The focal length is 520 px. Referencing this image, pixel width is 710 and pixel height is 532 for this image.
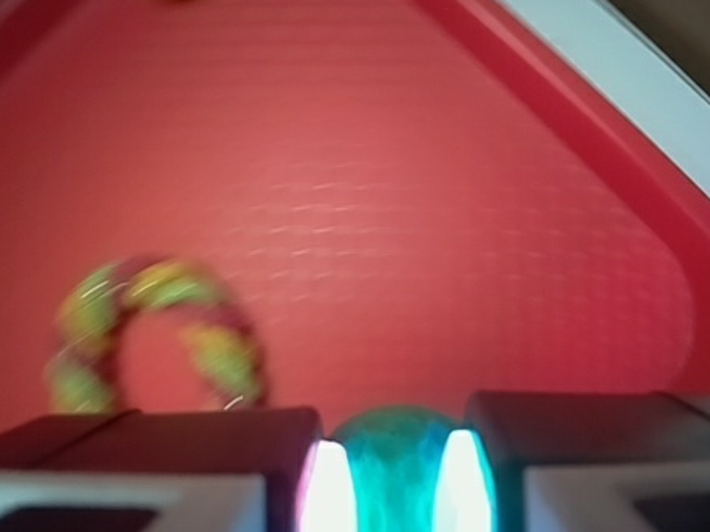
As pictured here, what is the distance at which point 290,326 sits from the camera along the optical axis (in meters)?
0.196

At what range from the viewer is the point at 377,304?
0.644ft

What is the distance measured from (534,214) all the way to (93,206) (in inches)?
6.69

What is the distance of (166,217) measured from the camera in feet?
0.650

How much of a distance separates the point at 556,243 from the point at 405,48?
0.098 meters

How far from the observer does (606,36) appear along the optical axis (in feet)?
0.691

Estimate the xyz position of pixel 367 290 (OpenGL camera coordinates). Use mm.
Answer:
(5, -9, -197)

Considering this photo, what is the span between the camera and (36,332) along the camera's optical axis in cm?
19.5

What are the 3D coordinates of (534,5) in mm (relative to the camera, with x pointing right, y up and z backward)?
(76, 110, -211)

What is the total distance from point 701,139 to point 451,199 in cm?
11.3

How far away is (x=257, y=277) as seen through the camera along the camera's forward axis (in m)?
0.197

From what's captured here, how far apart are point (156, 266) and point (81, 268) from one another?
36 millimetres

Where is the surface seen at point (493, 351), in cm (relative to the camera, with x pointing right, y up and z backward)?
(5.2, -3.3, -19.5)

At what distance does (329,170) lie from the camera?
200 mm

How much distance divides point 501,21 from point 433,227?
82 millimetres

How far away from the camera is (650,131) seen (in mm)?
208

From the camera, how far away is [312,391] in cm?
19.4

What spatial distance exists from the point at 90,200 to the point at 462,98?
0.492ft
